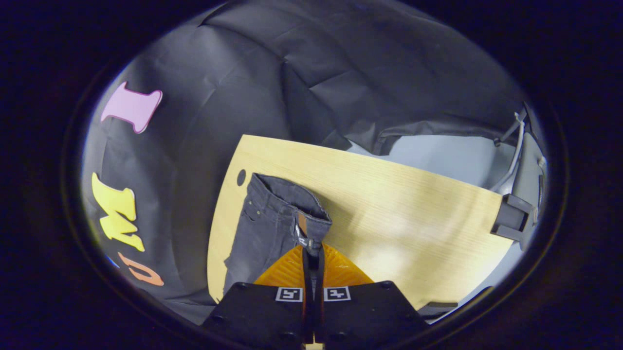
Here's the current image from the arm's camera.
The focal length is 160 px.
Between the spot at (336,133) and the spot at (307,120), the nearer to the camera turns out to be the spot at (307,120).
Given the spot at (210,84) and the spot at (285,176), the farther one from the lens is the spot at (210,84).
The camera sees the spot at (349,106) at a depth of 28.8 inches.
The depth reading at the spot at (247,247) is 12.8 inches.
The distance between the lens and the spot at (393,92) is 22.0 inches.
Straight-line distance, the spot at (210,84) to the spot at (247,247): 24.4 inches.
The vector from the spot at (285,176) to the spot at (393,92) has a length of 27.1 inches.
